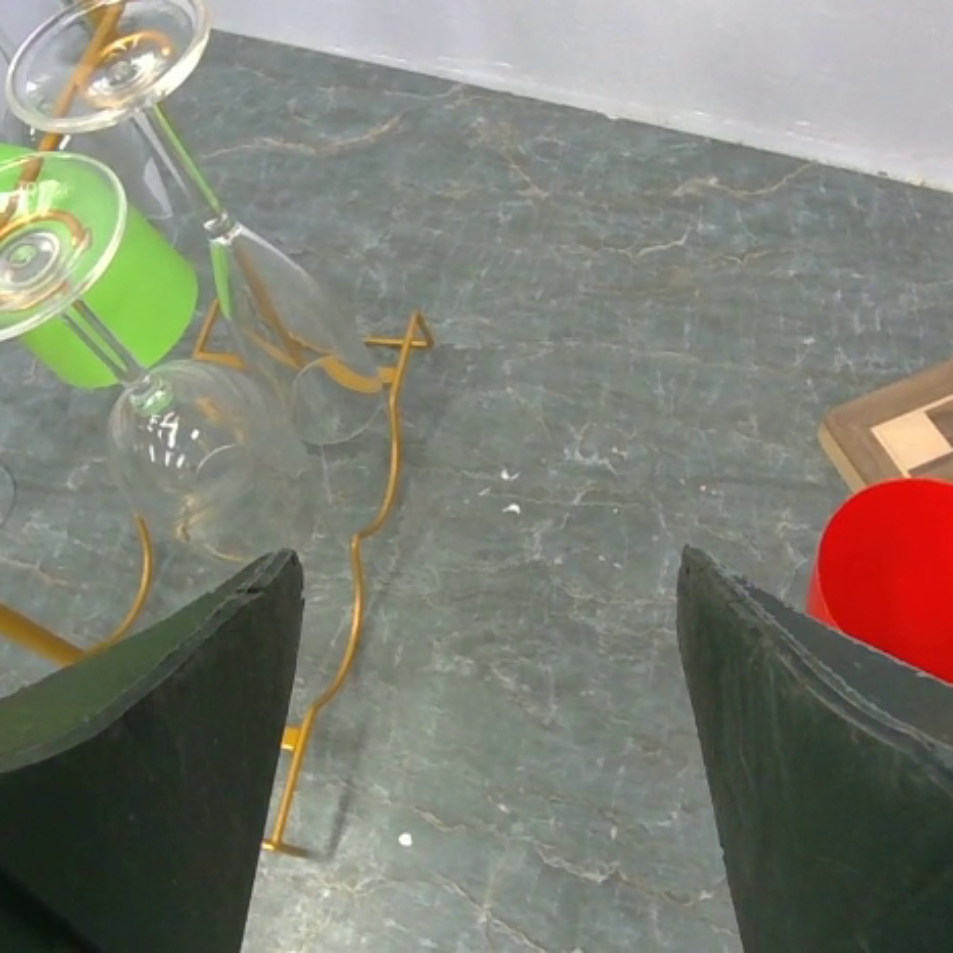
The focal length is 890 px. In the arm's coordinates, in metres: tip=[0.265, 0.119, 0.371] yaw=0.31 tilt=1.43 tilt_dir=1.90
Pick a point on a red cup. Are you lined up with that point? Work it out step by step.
Red cup: pixel (929, 573)
Spot straight below the gripper: (599, 855)
Gap right in the image ≈ 0.151 m
Gap up in the image ≈ 0.089 m
Image right, in the arm's axes = (cos(yaw), sin(yaw)) = (cos(0.31), sin(0.31)) = (0.952, 0.305)
Image up, in the arm's axes = (-sin(yaw), cos(yaw)) = (-0.305, 0.952)
Move = gap right × image right + gap up × image up = 0.151 × (0.952, 0.305) + 0.089 × (-0.305, 0.952) = (0.117, 0.131) m
Goal = tip + move = (0.265, 0.119) + (0.117, 0.131) = (0.382, 0.250) m
Length of the move = √(0.117² + 0.131²) = 0.176 m
Lined up (within 0.02 m)? 0.176 ≥ 0.02, so no
